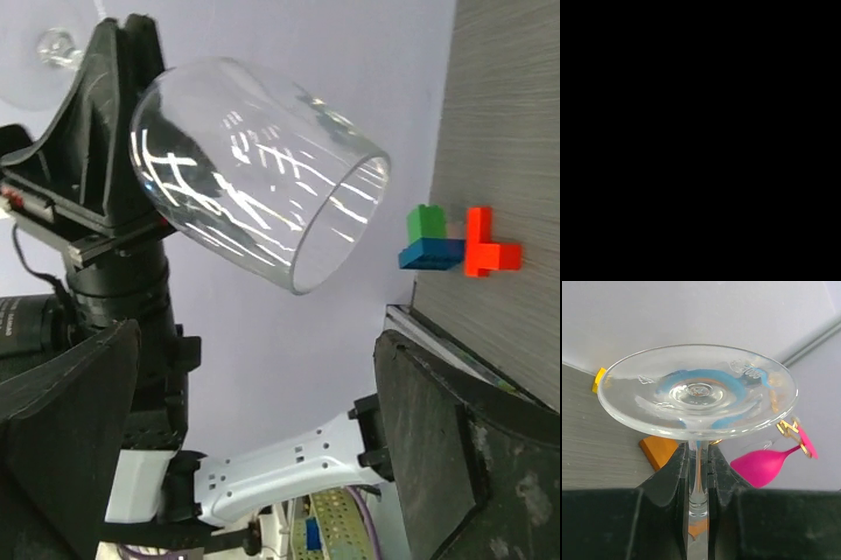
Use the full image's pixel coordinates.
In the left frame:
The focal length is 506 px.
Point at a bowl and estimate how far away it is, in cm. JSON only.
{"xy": [257, 175], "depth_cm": 16.4}
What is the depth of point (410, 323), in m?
0.719
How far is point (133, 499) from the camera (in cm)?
45.9
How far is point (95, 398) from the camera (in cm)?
11.4
